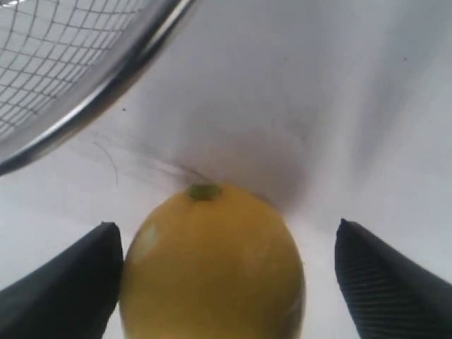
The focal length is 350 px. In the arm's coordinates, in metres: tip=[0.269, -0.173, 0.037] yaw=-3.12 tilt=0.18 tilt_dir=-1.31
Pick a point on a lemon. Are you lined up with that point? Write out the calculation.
Lemon: at (212, 262)
Going straight down, the gripper lands at: (229, 246)
Error right in the picture ~ -0.004 m
Error up in the picture ~ 0.007 m, after correcting for the viewing angle (in raw pixels, the point is below the landing spot)
Picture right, in the arm's axes = (cos(yaw), sin(yaw)) = (cos(-3.12), sin(-3.12)) = (-1.000, -0.022)
Picture up, in the arm's axes = (-sin(yaw), cos(yaw)) = (0.022, -1.000)
Move = error right * picture right + error up * picture up = -0.004 * (-1.000, -0.022) + 0.007 * (0.022, -1.000) = (0.004, -0.007) m
Target = tip + move = (0.269, -0.173) + (0.004, -0.007) = (0.273, -0.180) m
Length of the move = sqrt(0.004**2 + (-0.007)**2) = 0.008 m
Lined up (within 0.02 m)? 0.008 < 0.02, so yes
